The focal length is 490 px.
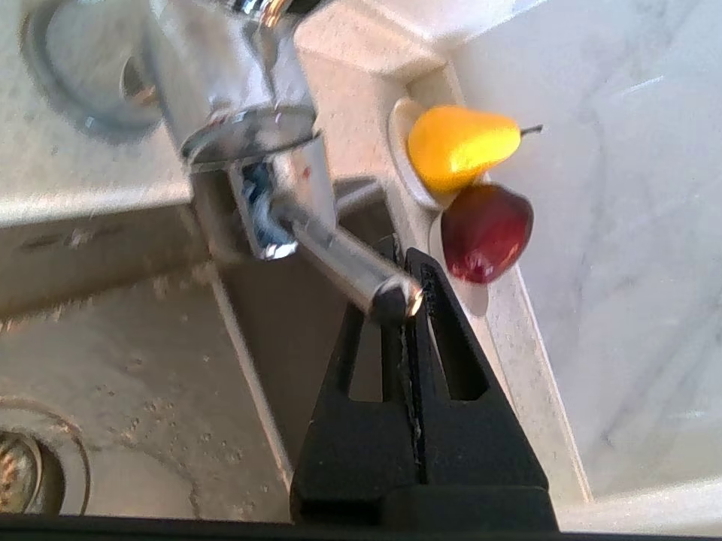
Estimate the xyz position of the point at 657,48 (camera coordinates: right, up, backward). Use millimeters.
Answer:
(265, 199, -441)

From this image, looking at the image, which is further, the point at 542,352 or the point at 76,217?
the point at 542,352

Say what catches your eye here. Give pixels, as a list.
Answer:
- tap lever (347, 267)

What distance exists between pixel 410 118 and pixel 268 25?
1.033 feet

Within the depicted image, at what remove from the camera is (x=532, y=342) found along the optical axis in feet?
1.725

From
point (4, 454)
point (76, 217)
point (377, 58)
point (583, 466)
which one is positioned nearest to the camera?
point (76, 217)

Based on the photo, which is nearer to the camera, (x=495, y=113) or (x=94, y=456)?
(x=94, y=456)

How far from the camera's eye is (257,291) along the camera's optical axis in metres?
0.509

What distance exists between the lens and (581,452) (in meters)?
0.529

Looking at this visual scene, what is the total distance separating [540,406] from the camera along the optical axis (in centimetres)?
52.8

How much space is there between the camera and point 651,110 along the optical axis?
45.0 cm

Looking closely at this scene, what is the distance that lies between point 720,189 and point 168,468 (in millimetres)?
540

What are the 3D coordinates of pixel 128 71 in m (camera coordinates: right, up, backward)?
(-0.099, 0.085, -0.205)

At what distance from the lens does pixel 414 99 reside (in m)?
0.513

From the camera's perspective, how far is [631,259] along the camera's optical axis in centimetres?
47.8

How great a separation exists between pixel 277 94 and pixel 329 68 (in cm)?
21.4

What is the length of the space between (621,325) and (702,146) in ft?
0.587

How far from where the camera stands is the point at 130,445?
1.263 feet
